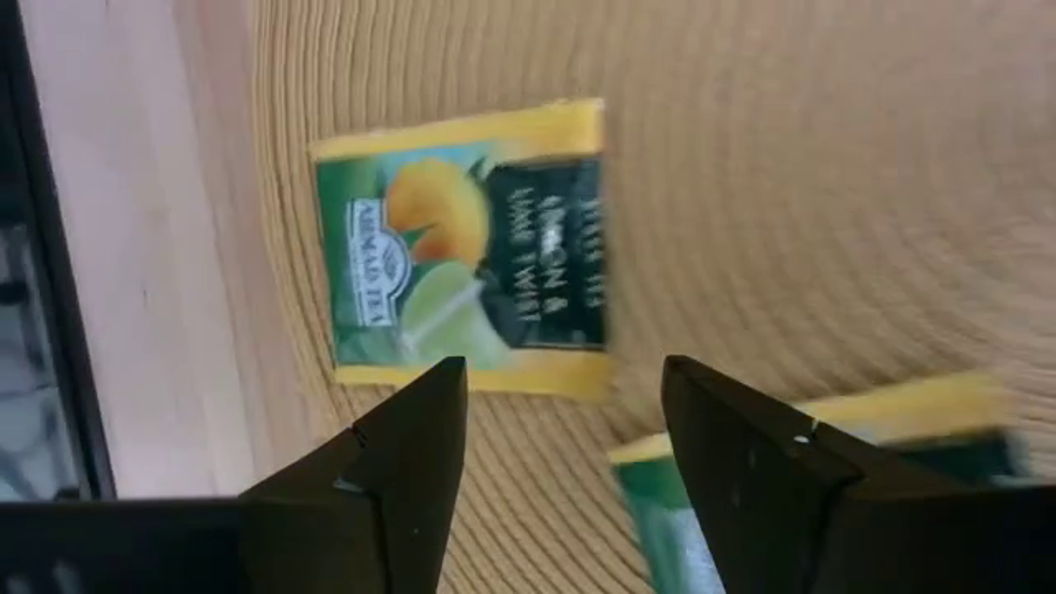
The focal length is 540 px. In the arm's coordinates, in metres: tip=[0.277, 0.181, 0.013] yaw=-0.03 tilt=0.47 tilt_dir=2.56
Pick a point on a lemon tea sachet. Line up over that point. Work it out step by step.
Lemon tea sachet: at (459, 198)
Going straight down, the gripper lands at: (597, 368)
Offset right in the picture ≈ -0.036 m
Offset up in the picture ≈ 0.039 m
Picture right, in the arm's axes = (cos(yaw), sin(yaw)) = (cos(-0.03), sin(-0.03)) = (1.000, -0.030)
Picture up, in the arm's axes = (-sin(yaw), cos(yaw)) = (0.030, 1.000)
Move = offset right · picture right + offset up · picture up = -0.036 · (1.000, -0.030) + 0.039 · (0.030, 1.000) = (-0.035, 0.040) m
New position = tip + move = (0.277, 0.181) + (-0.035, 0.040) = (0.242, 0.221) m
Length of the move = √((-0.035)² + 0.040²) = 0.053 m
Already lined up (within 0.02 m)? 0.053 ≥ 0.02, so no
